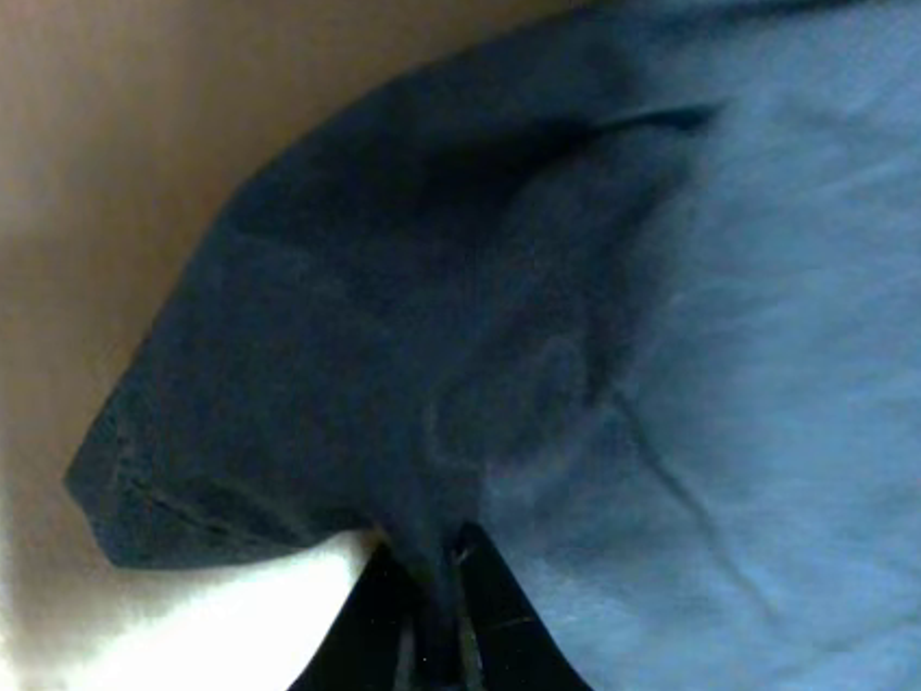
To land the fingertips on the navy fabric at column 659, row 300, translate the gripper 3.6 cm to the right, 2.5 cm up and 3.1 cm forward.
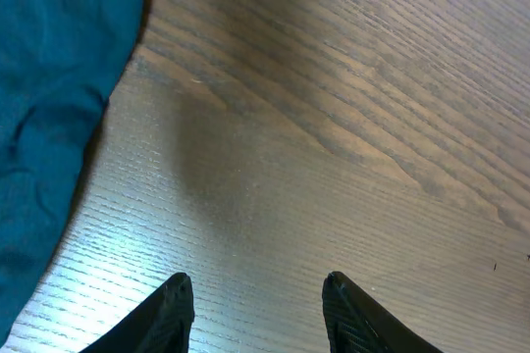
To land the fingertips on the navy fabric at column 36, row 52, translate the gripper 11.0 cm to the left, 5.9 cm up and 9.8 cm forward.
